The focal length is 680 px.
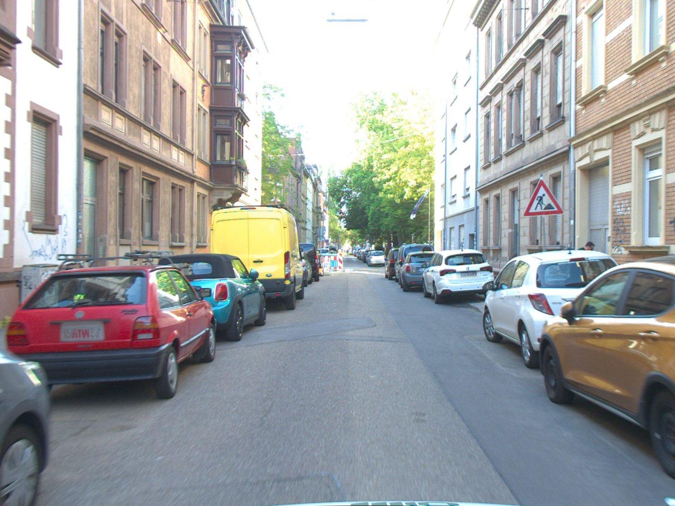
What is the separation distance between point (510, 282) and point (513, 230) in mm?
14462

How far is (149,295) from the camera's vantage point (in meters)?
6.86

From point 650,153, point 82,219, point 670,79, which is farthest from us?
point 82,219

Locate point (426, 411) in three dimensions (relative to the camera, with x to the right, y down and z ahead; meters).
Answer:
(0.86, 1.46, 6.54)

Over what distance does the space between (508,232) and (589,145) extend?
352 inches

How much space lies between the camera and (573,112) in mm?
17623

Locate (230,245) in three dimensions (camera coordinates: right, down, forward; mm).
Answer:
(-2582, -182, 16666)

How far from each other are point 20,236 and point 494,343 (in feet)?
28.9

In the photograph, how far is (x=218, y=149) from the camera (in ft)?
105

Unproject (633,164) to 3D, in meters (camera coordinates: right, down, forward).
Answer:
(6.26, -1.78, 14.12)

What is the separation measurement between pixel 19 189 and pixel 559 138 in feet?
45.6

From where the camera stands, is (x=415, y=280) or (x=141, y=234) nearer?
(x=141, y=234)

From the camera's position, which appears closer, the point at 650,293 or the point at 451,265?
the point at 650,293

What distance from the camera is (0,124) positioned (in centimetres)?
1180

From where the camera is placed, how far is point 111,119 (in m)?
17.6

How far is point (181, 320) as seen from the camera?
284 inches

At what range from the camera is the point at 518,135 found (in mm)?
24098

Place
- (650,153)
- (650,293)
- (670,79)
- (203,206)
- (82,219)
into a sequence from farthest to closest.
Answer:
(203,206), (82,219), (650,153), (670,79), (650,293)

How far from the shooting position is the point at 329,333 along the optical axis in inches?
487

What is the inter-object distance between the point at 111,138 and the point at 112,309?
1124 cm

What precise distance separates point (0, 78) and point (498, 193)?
64.0ft

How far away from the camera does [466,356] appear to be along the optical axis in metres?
10.1
